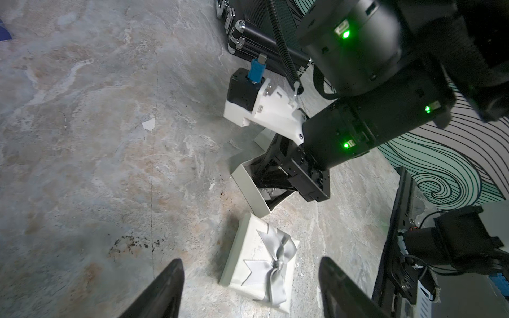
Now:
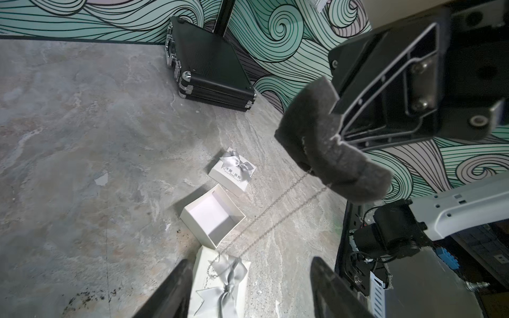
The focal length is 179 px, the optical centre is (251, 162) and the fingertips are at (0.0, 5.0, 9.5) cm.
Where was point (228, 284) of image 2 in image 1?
[277, 260]
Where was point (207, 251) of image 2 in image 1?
[255, 219]
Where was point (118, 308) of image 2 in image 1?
[161, 260]
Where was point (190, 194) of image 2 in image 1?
[234, 157]
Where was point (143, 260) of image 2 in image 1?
[186, 216]
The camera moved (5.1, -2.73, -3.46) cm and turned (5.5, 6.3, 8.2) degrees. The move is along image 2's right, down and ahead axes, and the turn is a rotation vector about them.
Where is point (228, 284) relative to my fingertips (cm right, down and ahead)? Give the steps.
Same point in image 1: (277, 260)
Lens distortion: small
Without the rotation = (277, 260) rotated by (-5.5, -6.3, -8.2) degrees = (274, 278)
Parallax in x = 274 − 228 = 46 px
Pixels from centre = 274 − 251 = 23 px
Depth = (focal length × move right − pixels from centre × move ahead) ÷ parallax = (179 × 5.1 − 23 × (-3.46)) ÷ 46 = (912.9 − (-79.58)) ÷ 46 = 992.48 ÷ 46 = 21.6 cm
Right of the camera ≈ -2.7 cm
Down from the camera ≈ 13.9 cm
From the fingertips = (right, down, depth) − fingertips = (-2.7, 13.9, 21.6) − (0.0, 5.0, 9.5) = (-2.7, 8.9, 12.1) cm
Between the fingers? no
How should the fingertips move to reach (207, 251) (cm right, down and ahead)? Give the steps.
Same point in image 1: (255, 219)
Lens distortion: small
Without the rotation = (255, 219) rotated by (-5.5, -6.3, -8.2) degrees = (245, 239)
Parallax in x = 245 − 207 = 38 px
Pixels from centre = 245 − 251 = -6 px
Depth = (focal length × move right − pixels from centre × move ahead) ÷ parallax = (179 × 5.1 − (-6) × (-3.46)) ÷ 38 = (912.9 − 20.76) ÷ 38 = 892.14 ÷ 38 = 23.5 cm
Right of the camera ≈ -5.8 cm
Down from the camera ≈ 10.9 cm
From the fingertips = (right, down, depth) − fingertips = (-5.8, 10.9, 23.5) − (0.0, 5.0, 9.5) = (-5.8, 5.9, 14.0) cm
Between the fingers? no
